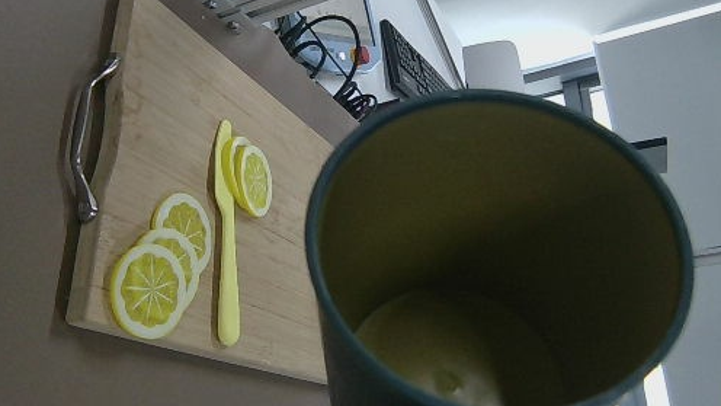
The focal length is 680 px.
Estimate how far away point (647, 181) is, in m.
0.145
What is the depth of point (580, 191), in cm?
16.0
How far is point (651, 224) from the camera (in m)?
0.147
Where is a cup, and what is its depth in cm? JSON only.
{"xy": [499, 251], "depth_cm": 18.7}
